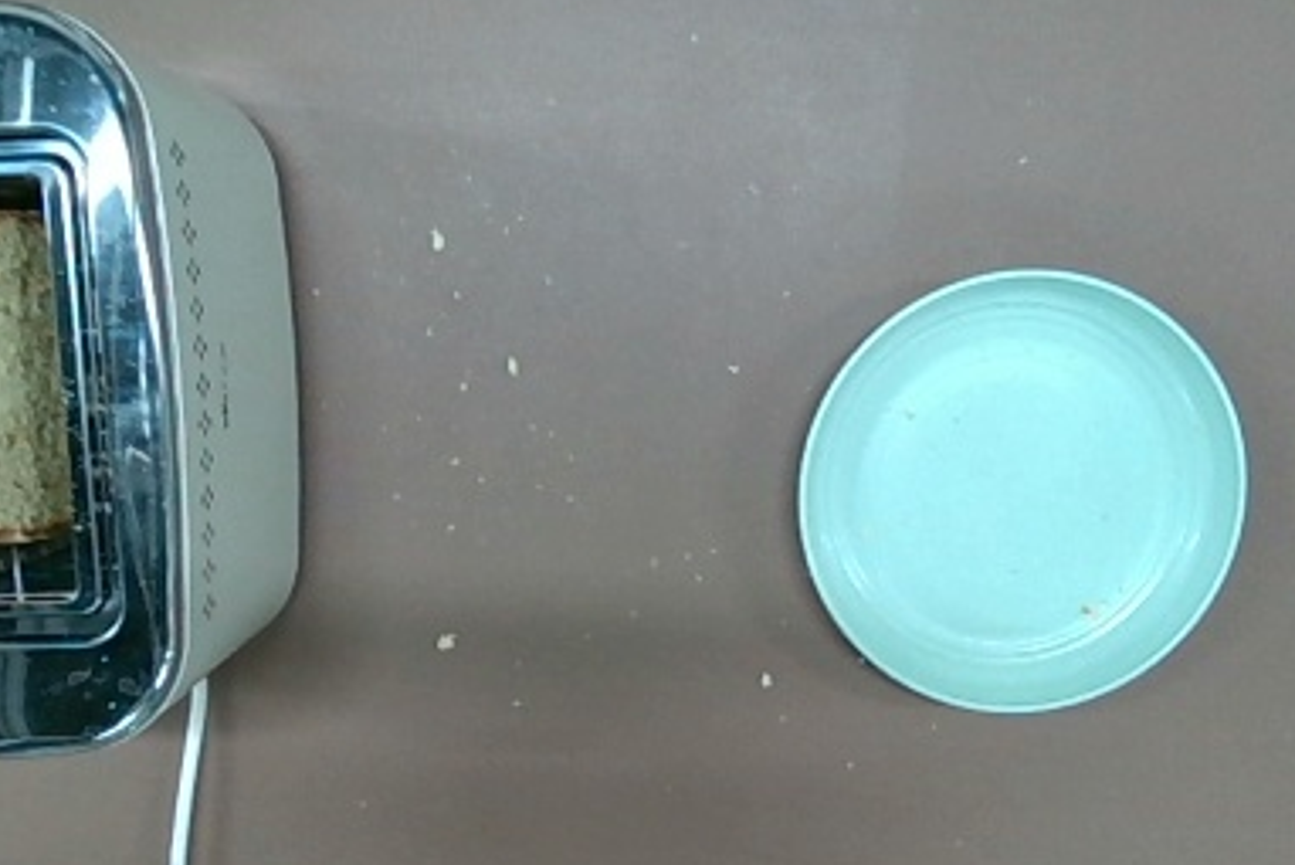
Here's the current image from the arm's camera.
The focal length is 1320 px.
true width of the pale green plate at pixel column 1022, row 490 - 0.201 meters
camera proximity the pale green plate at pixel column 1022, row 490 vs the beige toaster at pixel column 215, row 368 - the beige toaster
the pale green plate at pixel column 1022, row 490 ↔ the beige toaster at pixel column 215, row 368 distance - 0.356 meters
